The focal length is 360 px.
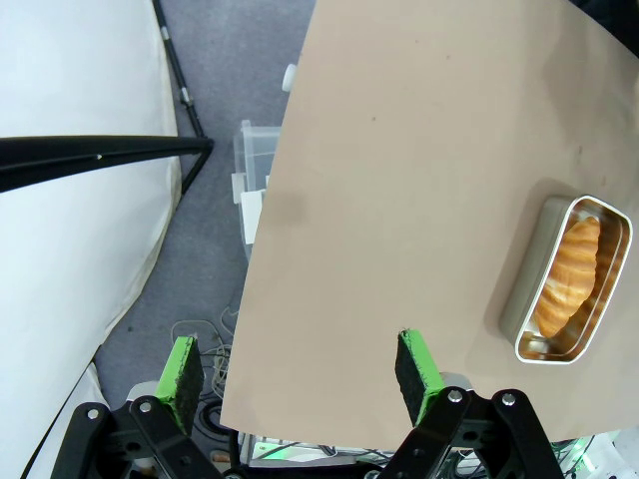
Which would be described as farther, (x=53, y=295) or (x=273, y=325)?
(x=53, y=295)

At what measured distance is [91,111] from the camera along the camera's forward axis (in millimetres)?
617

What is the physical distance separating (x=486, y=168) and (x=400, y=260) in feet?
0.417

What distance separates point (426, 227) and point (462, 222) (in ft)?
0.127

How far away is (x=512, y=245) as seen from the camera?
347 millimetres

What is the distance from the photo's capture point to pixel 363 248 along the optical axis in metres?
0.342

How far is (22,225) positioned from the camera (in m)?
0.444

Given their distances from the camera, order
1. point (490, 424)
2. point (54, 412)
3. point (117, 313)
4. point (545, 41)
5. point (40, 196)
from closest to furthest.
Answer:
point (490, 424) < point (545, 41) < point (40, 196) < point (54, 412) < point (117, 313)

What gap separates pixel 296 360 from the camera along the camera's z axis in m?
0.375

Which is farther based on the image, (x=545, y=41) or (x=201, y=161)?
(x=201, y=161)

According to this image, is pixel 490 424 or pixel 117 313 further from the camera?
pixel 117 313

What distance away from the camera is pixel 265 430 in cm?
40.3

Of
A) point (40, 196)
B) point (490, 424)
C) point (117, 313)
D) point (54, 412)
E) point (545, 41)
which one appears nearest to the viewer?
point (490, 424)

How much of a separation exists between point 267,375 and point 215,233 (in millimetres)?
839

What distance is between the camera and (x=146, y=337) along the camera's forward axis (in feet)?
4.079

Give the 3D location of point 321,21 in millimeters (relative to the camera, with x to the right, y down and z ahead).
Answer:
(9, -201, 281)

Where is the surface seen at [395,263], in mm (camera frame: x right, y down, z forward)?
(82, 16, 347)

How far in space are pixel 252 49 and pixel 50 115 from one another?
2.254ft

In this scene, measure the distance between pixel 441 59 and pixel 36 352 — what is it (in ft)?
2.833

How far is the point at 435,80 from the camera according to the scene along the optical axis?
298 mm

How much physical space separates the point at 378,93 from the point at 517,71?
0.504 feet

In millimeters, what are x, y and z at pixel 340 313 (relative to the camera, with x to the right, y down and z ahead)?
(29, 67, 360)

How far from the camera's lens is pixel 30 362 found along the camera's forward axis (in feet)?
1.879
